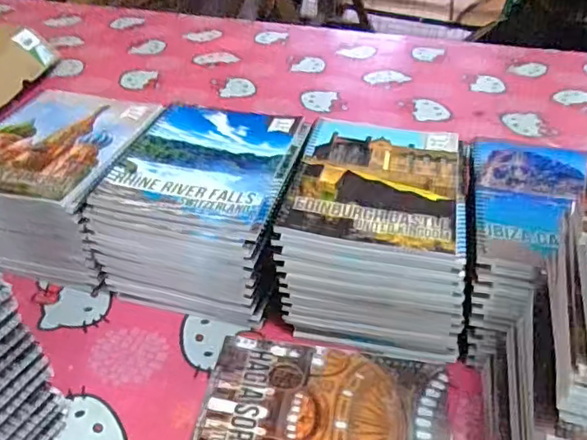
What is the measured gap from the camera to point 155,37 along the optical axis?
114.9cm

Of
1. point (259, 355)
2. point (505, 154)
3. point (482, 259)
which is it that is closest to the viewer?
point (482, 259)

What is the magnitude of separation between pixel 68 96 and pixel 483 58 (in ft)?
2.536

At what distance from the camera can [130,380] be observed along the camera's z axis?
0.487 m

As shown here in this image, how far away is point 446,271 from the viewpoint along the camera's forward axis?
45.2 centimetres

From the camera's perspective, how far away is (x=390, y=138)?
1.910ft

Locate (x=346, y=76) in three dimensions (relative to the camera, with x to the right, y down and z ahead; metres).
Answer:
(0.095, -0.256, 1.018)

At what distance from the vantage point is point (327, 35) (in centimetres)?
121.1

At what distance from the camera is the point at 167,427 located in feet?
1.473

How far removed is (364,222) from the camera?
1.554 ft

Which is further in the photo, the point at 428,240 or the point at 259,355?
the point at 259,355

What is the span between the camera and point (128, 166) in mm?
531

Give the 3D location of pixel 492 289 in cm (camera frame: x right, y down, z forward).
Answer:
(15.7, 5.5, 44.8)

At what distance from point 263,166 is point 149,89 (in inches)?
19.49

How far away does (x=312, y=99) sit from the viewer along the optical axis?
3.025 feet

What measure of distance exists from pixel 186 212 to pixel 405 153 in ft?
0.734

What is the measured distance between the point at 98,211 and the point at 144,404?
0.168 metres

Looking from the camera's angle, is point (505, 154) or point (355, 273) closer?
point (355, 273)

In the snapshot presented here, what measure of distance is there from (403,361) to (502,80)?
684 millimetres

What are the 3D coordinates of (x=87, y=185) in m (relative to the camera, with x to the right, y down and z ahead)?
(-0.181, -0.031, 0.502)

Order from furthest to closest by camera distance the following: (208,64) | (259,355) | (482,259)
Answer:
(208,64), (259,355), (482,259)

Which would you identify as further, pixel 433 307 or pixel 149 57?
pixel 149 57

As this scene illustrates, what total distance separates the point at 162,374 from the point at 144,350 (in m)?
0.031
